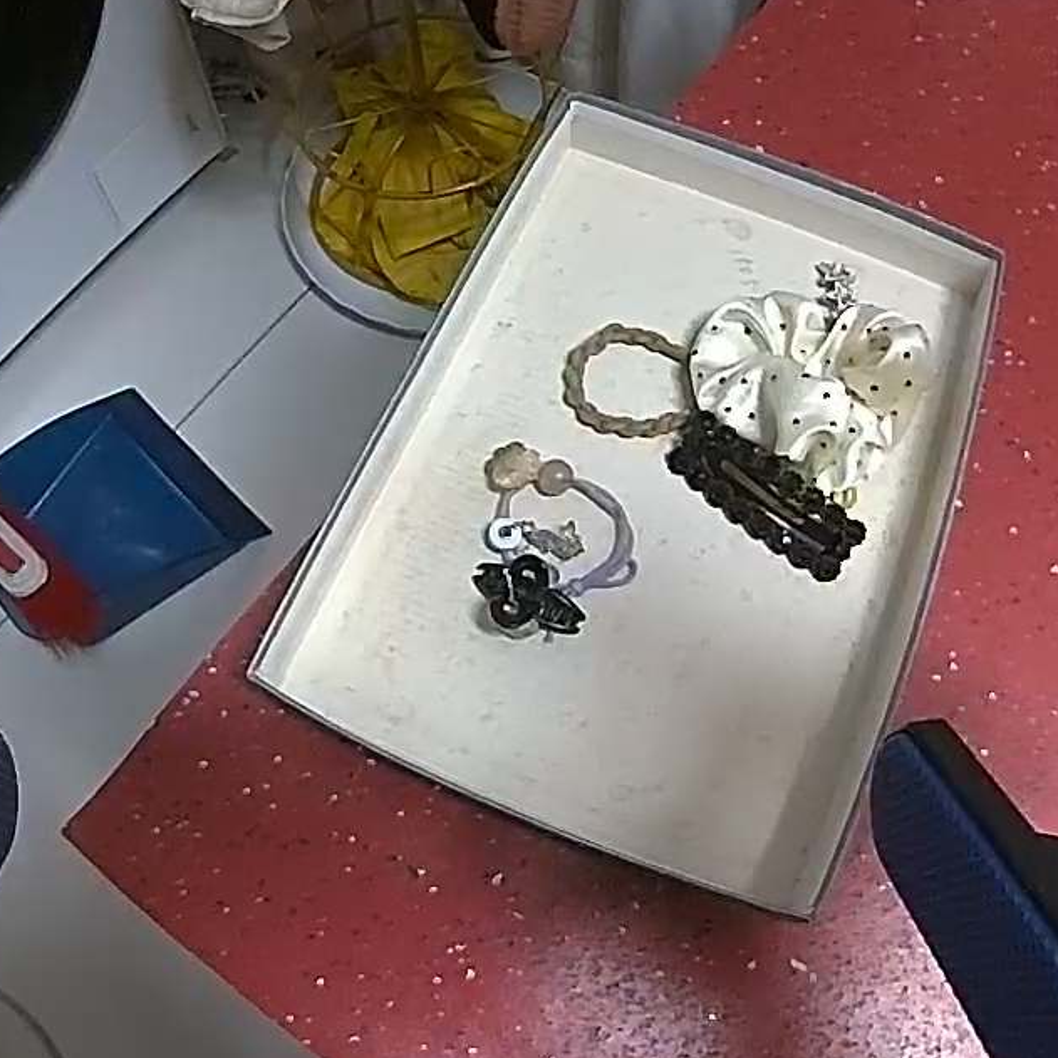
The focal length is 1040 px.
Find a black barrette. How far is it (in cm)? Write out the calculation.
Location: (725, 466)
Endpoints: (681, 432), (847, 554)
Span in pixels = √((847 − 681)² + (554 − 432)²) = 206 px
Actual span ≈ 8.0 cm
Distance = focal length × actual span / span in pixels = 1040 × 8.0 / 206 = 40.4 cm
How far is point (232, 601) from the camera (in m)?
1.002
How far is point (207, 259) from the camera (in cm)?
117.2
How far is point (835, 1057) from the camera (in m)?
0.301
